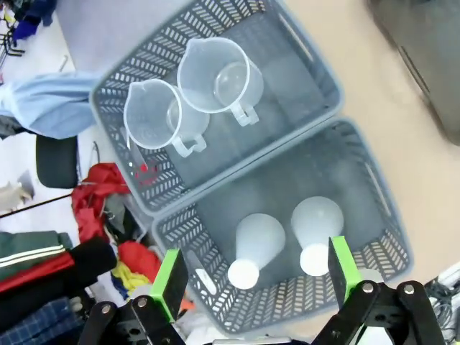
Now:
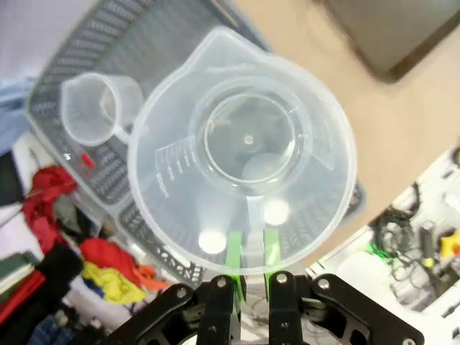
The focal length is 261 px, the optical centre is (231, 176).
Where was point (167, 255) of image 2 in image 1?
[194, 276]
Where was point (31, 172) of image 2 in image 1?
[90, 163]
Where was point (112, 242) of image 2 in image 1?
[152, 251]
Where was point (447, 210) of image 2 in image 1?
out of view
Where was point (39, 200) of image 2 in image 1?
[91, 191]
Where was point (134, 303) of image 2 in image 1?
hidden
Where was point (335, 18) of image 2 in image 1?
[411, 68]
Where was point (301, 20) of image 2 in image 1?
[378, 66]
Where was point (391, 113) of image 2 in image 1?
[454, 179]
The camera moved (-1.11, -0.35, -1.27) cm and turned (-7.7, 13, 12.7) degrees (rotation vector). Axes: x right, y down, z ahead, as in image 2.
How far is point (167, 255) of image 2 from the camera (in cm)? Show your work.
Match in image 1: (194, 276)
Lens distortion: too large to triangulate
Depth by eye ≈ 39.7 cm
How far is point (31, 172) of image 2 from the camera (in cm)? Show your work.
Match in image 1: (90, 163)
Lens distortion: too large to triangulate
Depth by eye ≈ 141.7 cm
